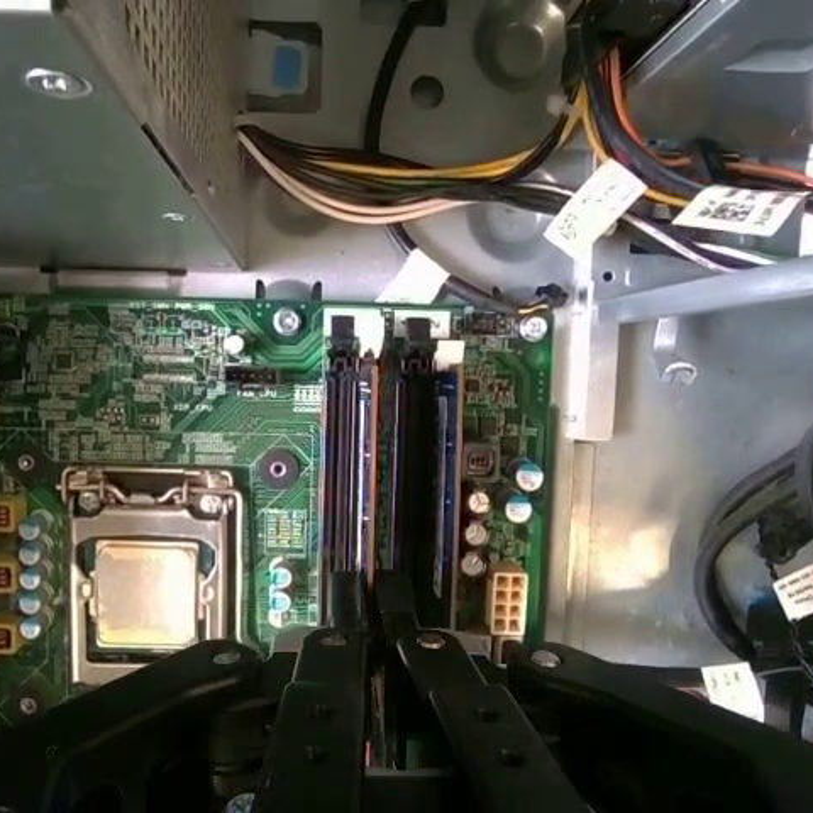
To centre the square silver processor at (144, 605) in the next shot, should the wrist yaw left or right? left
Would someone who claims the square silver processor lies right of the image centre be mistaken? yes
